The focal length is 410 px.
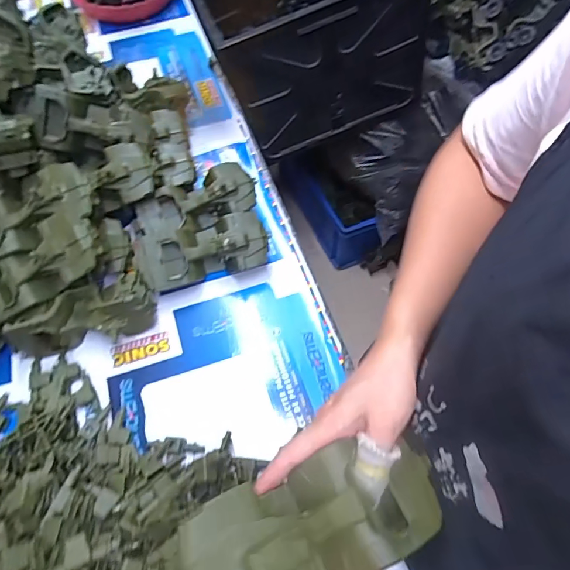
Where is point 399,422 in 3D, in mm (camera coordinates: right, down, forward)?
(75, 90, 269)

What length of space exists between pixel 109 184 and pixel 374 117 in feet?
2.40

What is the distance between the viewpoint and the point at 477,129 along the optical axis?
0.33 meters

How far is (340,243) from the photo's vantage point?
132.9 cm

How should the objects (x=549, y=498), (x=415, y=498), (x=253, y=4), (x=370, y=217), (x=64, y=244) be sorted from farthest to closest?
(x=370, y=217) → (x=253, y=4) → (x=64, y=244) → (x=415, y=498) → (x=549, y=498)

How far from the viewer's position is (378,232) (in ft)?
4.14

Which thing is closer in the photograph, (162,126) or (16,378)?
(16,378)

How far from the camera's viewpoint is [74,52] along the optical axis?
0.66 meters

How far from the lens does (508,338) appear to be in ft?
0.64

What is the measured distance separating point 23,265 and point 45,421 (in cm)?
19.2

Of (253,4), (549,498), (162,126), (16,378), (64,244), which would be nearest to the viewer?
(549,498)

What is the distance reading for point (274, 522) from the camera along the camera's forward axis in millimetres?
223

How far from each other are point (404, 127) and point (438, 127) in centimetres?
8.8

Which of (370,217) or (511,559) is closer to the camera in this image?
(511,559)

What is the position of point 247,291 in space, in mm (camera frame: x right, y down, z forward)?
(-55, 11, 600)

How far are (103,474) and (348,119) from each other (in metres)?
0.92

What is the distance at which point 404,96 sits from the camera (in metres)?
1.02

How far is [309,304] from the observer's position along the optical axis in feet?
1.90

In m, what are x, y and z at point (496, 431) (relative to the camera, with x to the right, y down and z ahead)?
(0.108, 0.075, 0.211)

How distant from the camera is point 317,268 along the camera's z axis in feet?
4.91

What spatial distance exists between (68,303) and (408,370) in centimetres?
41.7

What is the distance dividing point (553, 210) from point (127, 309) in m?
0.46
